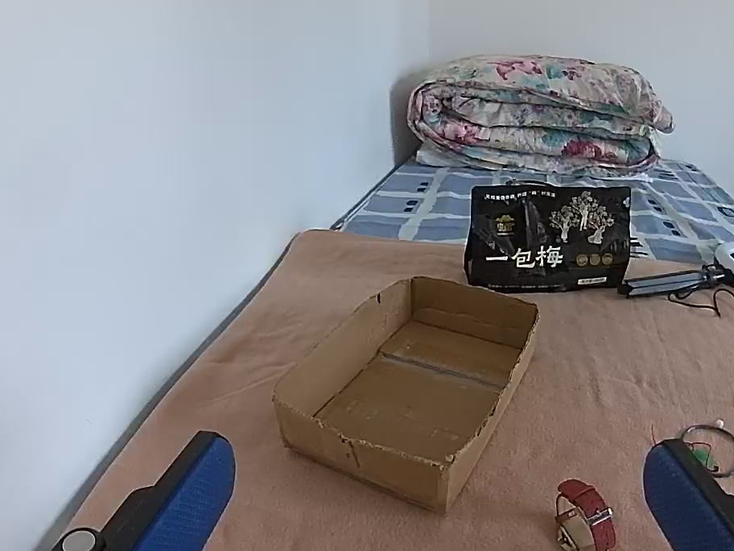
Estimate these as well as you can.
[request] Answer true or false: the black snack bag located at column 533, row 234 would be the shorter one if set beside the red-strapped watch.
[reply] false
[request] If someone claimed the red-strapped watch is larger than the black snack bag located at column 533, row 234, would they be in error?
[reply] yes
